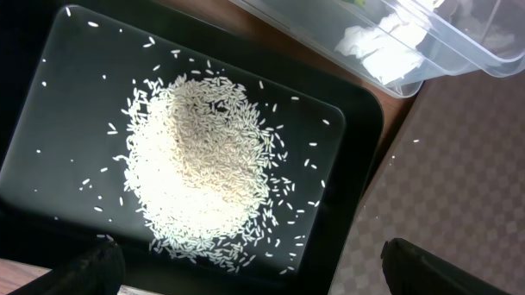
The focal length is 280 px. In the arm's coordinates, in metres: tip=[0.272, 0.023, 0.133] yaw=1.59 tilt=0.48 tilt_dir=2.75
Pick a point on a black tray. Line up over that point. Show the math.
Black tray: at (20, 235)
Where the gripper would land: (216, 193)
Offset right in the picture ≈ -0.142 m
Offset up in the picture ≈ -0.027 m
Picture right, in the arm's axes = (cos(yaw), sin(yaw)) = (cos(1.59), sin(1.59)) = (-0.019, 1.000)
Picture up, in the arm's axes = (-sin(yaw), cos(yaw)) = (-1.000, -0.019)
Move = offset right × picture right + offset up × picture up = -0.142 × (-0.019, 1.000) + (-0.027) × (-1.000, -0.019) = (0.030, -0.141) m
Target = tip + move = (0.272, 0.023) + (0.030, -0.141) = (0.302, -0.118) m
Distance to move = √(0.030² + (-0.141)²) = 0.144 m
Lined up before the move (within 0.02 m)? 0.144 ≥ 0.02, so no
